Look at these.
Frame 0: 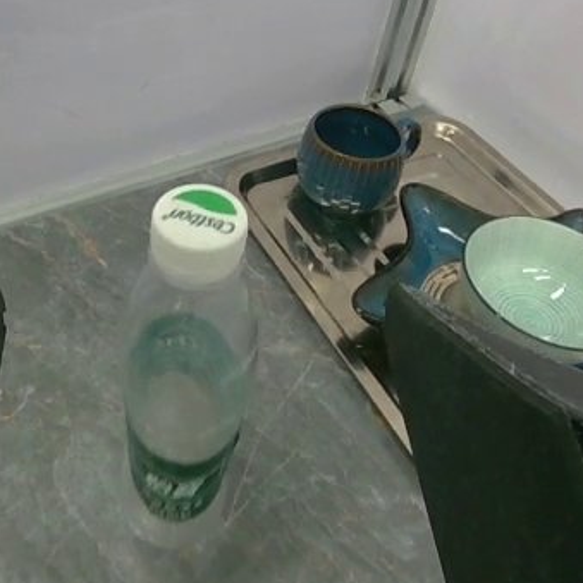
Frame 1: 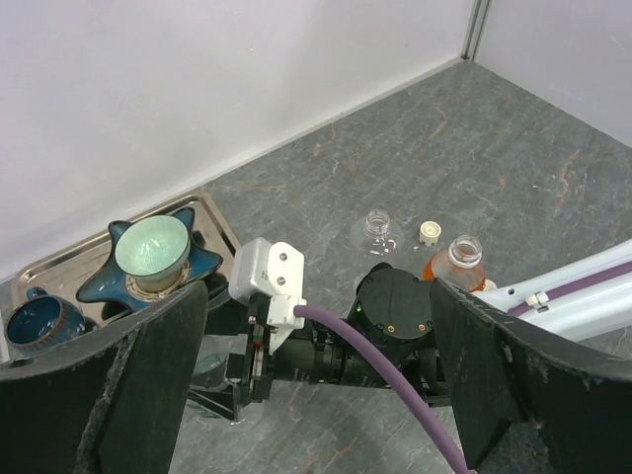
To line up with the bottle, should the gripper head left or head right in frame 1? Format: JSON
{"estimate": "right"}
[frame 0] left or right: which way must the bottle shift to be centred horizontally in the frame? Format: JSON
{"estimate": "right"}
